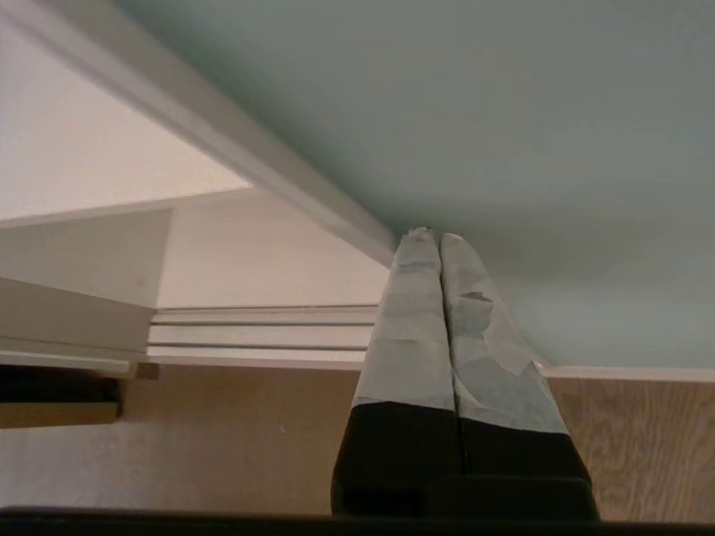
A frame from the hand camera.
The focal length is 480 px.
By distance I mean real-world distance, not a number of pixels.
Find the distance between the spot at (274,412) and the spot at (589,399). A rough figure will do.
0.56 m
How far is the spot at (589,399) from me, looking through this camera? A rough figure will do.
0.71 m
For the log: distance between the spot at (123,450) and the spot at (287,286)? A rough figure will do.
0.54 m
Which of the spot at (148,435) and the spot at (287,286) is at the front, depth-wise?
the spot at (287,286)
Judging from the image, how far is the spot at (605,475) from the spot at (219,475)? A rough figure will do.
0.69 m
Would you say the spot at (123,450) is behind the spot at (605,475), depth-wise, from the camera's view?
yes
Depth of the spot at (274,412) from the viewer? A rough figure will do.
0.93 m
